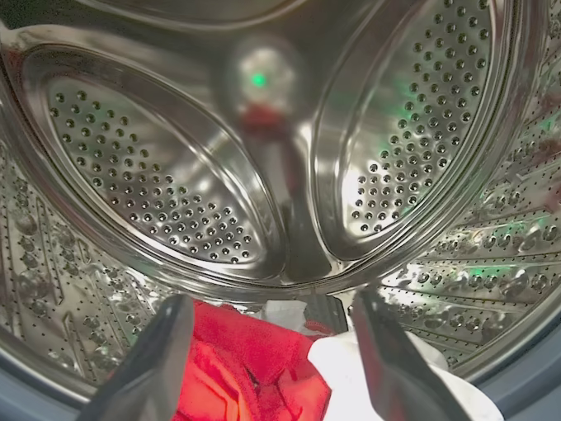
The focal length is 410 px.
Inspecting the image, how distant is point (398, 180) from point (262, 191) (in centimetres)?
13.9

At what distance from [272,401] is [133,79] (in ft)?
1.06

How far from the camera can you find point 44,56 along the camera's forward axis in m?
0.35

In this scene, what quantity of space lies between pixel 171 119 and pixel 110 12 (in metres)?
0.10

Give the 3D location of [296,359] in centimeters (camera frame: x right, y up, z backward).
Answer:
(0.9, -8.0, -20.9)

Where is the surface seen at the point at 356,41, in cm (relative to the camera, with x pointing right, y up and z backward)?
(6.8, 15.0, -36.2)

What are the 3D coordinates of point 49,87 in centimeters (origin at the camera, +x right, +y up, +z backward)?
(-21.0, 11.1, -36.8)

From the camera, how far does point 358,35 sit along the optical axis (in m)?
0.36

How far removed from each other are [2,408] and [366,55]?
36.0cm

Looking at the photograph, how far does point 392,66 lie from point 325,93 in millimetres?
64

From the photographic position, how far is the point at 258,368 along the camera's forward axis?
209 millimetres

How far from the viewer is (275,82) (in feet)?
1.27

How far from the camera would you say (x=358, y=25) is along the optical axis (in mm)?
355

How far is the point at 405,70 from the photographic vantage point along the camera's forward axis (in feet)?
1.20

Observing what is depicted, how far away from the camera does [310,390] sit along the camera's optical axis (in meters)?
0.18

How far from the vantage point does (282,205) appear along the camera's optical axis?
0.43 m

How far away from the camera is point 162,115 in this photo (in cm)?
40.3

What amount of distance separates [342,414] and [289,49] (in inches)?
12.30
